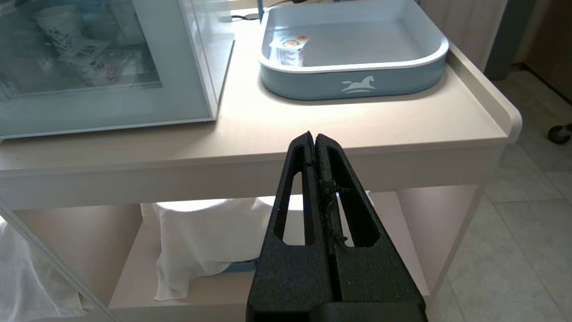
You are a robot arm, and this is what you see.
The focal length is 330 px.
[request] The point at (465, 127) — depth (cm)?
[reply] 47.6cm.
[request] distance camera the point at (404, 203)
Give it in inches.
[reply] 37.5in.
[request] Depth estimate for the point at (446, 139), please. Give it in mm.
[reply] 461mm.
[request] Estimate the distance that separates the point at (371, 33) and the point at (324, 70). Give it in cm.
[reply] 29.7cm.
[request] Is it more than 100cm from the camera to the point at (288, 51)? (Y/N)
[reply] N.
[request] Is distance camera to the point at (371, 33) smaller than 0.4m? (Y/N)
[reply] N.
